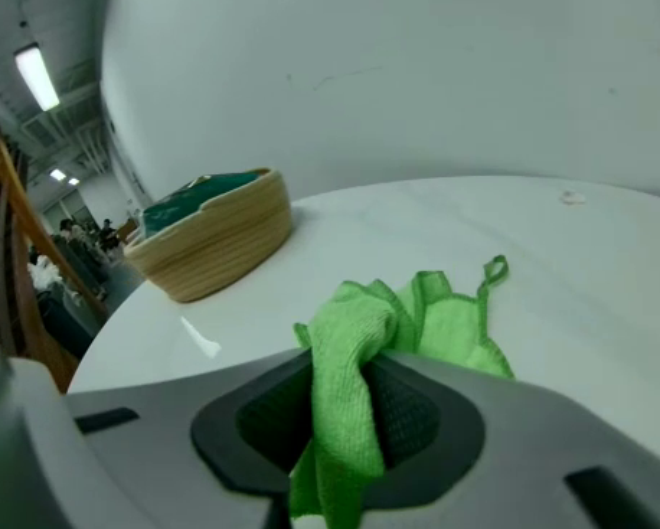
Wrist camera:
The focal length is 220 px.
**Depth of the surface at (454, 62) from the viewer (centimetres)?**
18 centimetres from the camera.

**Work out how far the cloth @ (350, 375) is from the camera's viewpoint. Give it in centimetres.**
Its depth is about 9 centimetres.

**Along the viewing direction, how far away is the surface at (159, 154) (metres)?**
Depth: 0.99 metres.

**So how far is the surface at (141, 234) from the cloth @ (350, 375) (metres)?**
It's about 0.27 metres.

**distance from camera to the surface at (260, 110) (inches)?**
Around 17 inches.

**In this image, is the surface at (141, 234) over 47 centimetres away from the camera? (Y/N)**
N.

